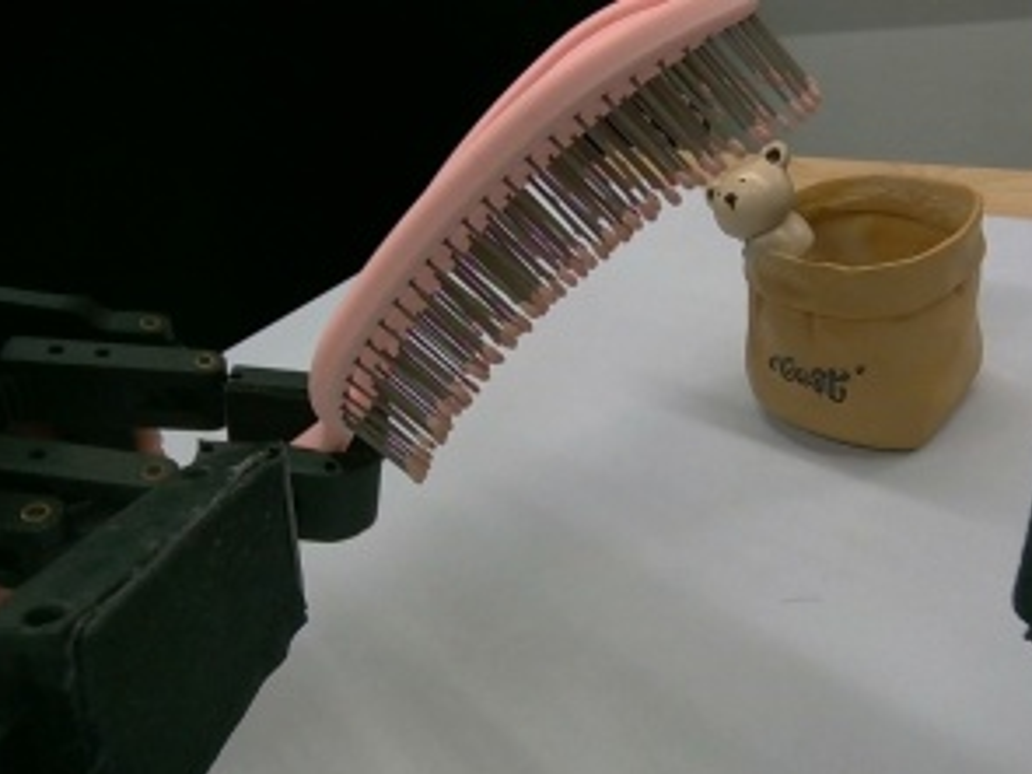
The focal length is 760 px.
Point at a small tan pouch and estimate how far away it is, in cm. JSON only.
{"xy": [862, 306], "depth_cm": 23.7}
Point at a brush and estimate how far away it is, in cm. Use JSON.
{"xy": [578, 180], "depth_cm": 12.9}
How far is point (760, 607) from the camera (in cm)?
23.7
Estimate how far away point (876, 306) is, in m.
0.235
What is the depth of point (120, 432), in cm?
19.5
